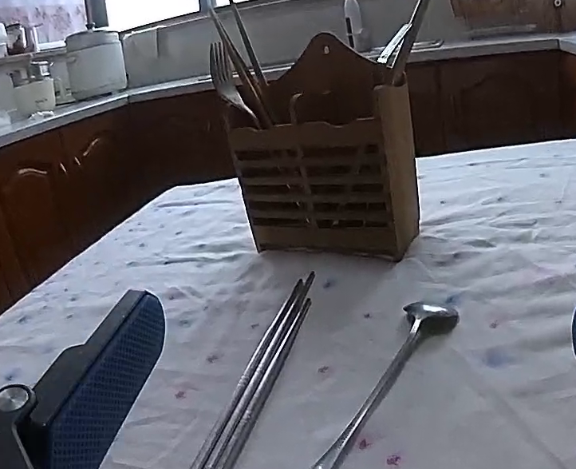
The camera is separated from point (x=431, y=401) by 0.218 meters.
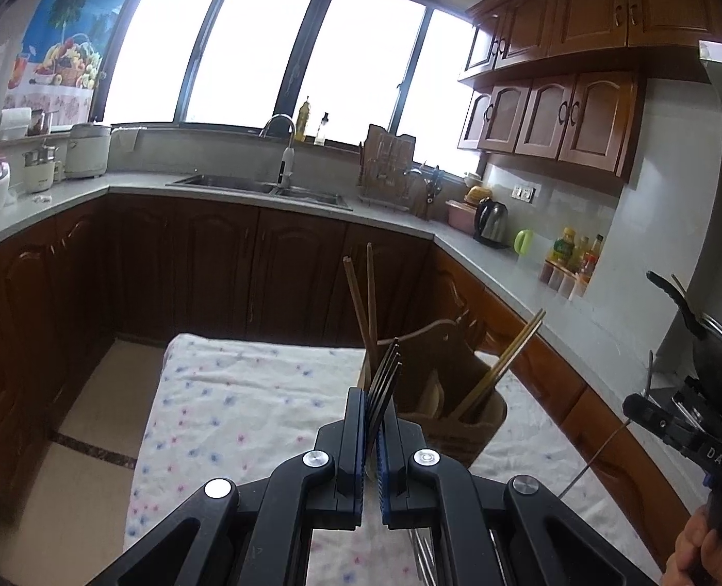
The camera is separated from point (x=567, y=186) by 1.149 meters.
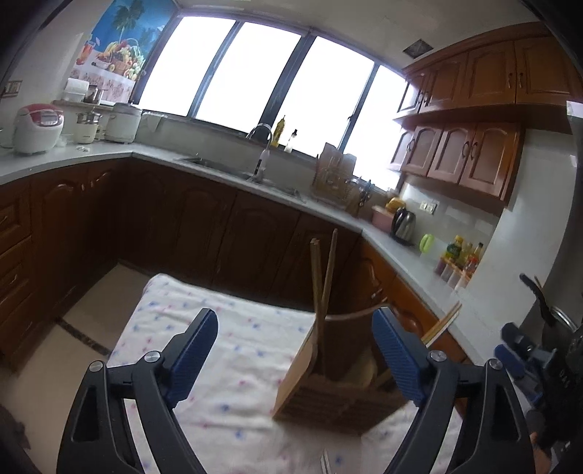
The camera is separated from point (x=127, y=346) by 0.179 meters.
